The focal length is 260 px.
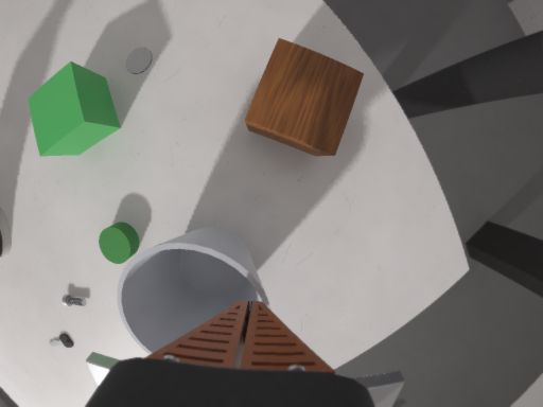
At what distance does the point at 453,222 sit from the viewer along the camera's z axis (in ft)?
0.67

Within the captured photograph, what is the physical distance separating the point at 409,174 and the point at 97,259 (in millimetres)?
284

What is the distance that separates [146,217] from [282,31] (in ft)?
0.60

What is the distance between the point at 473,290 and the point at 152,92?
1725mm

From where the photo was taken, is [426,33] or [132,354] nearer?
[132,354]

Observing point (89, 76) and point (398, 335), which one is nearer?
point (89, 76)

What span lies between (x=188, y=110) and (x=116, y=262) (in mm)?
132

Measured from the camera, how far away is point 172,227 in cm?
19.2

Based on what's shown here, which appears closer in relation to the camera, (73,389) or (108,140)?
(108,140)

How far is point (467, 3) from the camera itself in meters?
0.85

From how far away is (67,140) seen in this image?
0.14 metres

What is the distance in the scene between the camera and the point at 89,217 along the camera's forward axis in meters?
0.19

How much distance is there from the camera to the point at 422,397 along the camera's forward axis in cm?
130.3

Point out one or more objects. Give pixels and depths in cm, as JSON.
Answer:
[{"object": "cap", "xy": [119, 242], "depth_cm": 17.5}, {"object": "key", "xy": [63, 340], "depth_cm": 20.7}, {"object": "bolt", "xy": [70, 300], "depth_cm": 19.1}, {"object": "cup", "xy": [185, 285], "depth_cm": 19.1}, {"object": "block", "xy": [303, 100], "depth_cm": 13.0}, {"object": "coin", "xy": [139, 60], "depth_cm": 16.6}]

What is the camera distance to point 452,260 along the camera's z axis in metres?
0.21

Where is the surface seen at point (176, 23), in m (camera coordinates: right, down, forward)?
(-0.077, -0.145, 0.164)

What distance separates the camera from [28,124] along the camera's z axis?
16.8cm

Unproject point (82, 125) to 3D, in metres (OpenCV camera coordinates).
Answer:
(-0.123, -0.051, 0.131)
